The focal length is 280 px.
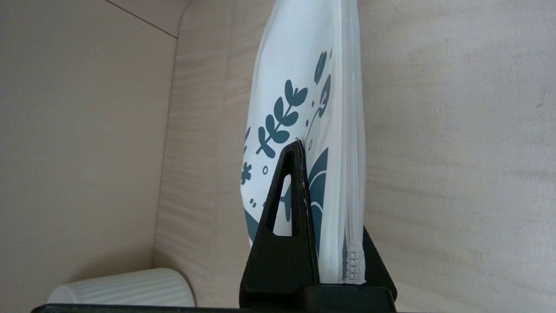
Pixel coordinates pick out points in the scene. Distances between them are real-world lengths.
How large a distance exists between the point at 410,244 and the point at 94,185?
29.1cm

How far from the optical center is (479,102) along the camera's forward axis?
0.159m

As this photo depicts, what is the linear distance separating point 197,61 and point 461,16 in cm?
26.5

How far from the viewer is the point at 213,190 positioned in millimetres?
284

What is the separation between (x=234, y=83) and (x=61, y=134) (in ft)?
0.561

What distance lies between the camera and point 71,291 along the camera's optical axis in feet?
0.707

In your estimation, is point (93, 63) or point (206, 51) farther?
point (206, 51)

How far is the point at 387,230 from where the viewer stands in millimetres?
177

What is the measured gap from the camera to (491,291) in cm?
14.2

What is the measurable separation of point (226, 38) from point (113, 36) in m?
0.122

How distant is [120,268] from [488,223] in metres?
0.330

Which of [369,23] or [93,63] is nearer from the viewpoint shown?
[369,23]

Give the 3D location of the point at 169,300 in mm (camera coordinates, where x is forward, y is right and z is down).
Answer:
(251, -99, 128)

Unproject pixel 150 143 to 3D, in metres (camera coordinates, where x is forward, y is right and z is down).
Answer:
(0.332, -0.152, -0.017)

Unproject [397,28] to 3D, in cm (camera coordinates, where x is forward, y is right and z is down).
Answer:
(19.3, 8.1, -8.9)

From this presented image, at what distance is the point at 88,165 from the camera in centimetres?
28.0

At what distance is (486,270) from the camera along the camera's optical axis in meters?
0.145

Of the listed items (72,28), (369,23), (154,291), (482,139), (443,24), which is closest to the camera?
(482,139)

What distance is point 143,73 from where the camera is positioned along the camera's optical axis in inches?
12.93

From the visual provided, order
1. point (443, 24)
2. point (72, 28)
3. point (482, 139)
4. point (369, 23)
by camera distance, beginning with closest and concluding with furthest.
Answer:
point (482, 139), point (443, 24), point (369, 23), point (72, 28)

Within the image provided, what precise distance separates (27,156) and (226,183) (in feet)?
0.570

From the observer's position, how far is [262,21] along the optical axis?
282 mm

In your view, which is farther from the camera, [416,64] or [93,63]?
[93,63]
